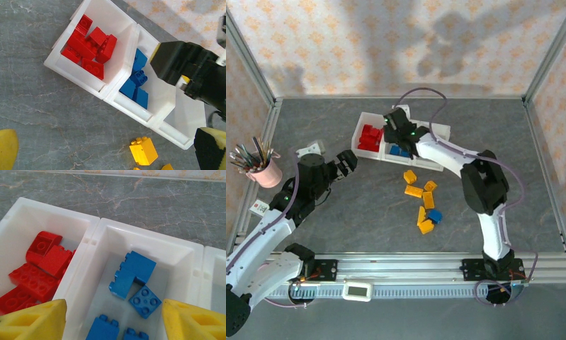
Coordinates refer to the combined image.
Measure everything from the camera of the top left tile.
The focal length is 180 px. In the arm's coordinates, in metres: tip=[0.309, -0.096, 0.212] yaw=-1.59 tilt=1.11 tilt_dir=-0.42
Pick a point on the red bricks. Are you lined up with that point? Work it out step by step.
Red bricks: at (91, 47)
Spot straight below the gripper: (12, 158)
Error right in the picture ≈ 0.092 m
Error up in the picture ≈ 0.201 m
Picture right, in the arm's axes = (cos(yaw), sin(yaw)) = (cos(-1.59), sin(-1.59)) = (-0.019, -1.000)
Picture up, in the arm's axes = (-sin(yaw), cos(yaw)) = (1.000, -0.019)
Move = error right * picture right + error up * picture up = 0.092 * (-0.019, -1.000) + 0.201 * (1.000, -0.019) = (0.199, -0.096) m
Target = tip + move = (0.309, -0.096) + (0.199, -0.096) = (0.508, -0.192) m
Length of the move = sqrt(0.199^2 + (-0.096)^2) = 0.221 m
Lined up (within 0.02 m)? 0.221 >= 0.02, so no
